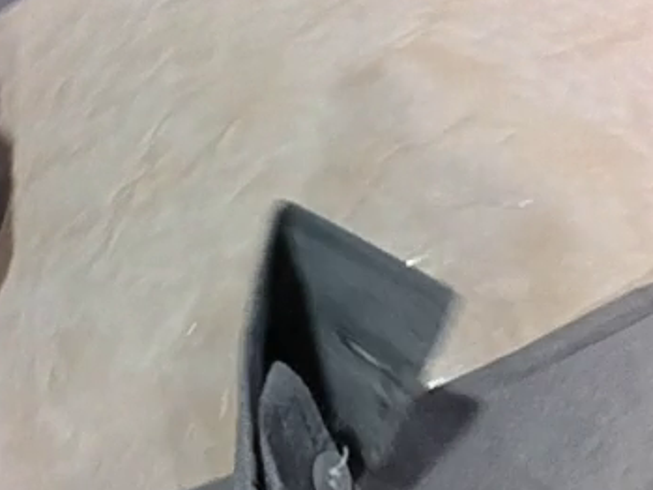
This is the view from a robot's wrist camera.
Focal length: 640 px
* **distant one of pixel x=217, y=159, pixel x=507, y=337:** pixel x=217, y=159
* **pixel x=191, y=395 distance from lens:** 28.3 cm
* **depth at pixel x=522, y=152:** 29.1 cm
